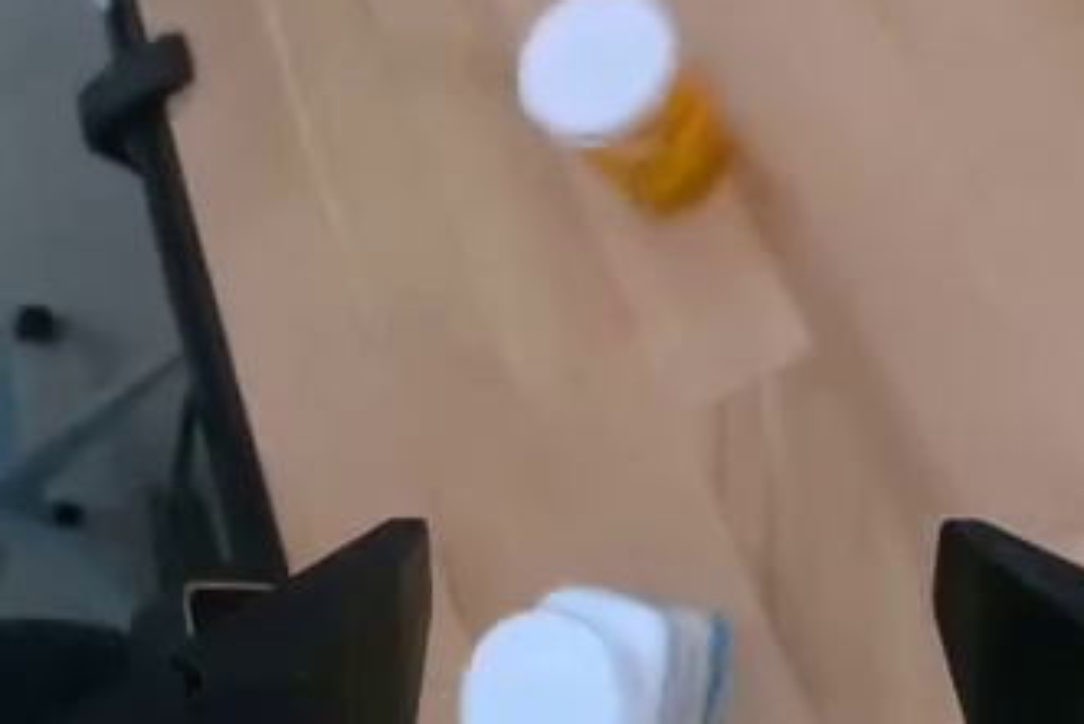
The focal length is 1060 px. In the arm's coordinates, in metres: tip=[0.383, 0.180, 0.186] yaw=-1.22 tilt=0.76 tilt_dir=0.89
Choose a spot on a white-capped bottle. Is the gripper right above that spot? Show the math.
White-capped bottle: pixel (587, 705)
Going straight down, the gripper lands at: (954, 632)
Gap right in the picture ≈ -0.066 m
Gap up in the picture ≈ -0.017 m
Picture right, in the arm's axes = (cos(yaw), sin(yaw)) = (cos(-1.22), sin(-1.22)) = (0.344, -0.939)
Picture up, in the arm's axes = (-sin(yaw), cos(yaw)) = (0.939, 0.344)
Move = gap right * picture right + gap up * picture up = -0.066 * (0.344, -0.939) + (-0.017) * (0.939, 0.344) = (-0.039, 0.056) m
Target = tip + move = (0.383, 0.180) + (-0.039, 0.056) = (0.344, 0.236) m
Length of the move = sqrt((-0.039)^2 + 0.056^2) = 0.068 m
Lined up (within 0.02 m)? 0.068 >= 0.02, so no
